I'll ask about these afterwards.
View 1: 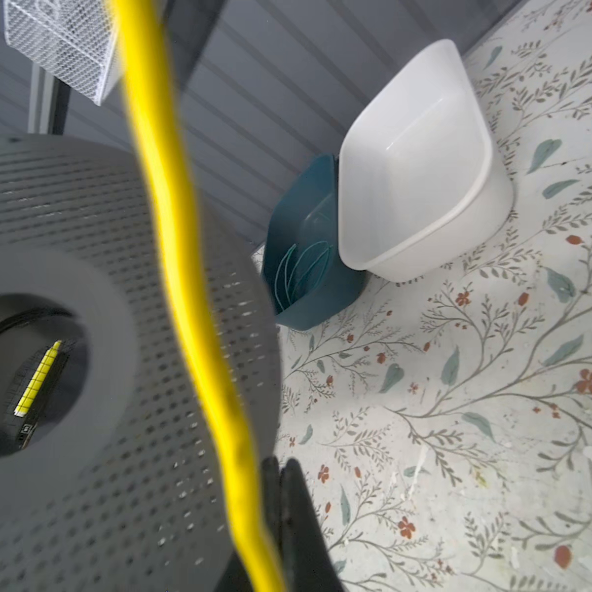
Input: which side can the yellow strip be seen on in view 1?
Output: Left.
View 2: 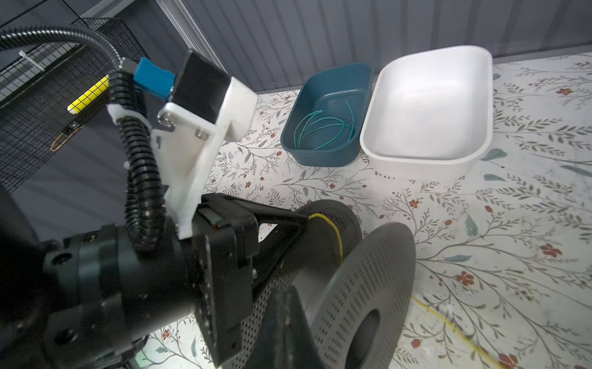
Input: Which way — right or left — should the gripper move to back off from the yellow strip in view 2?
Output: Left.
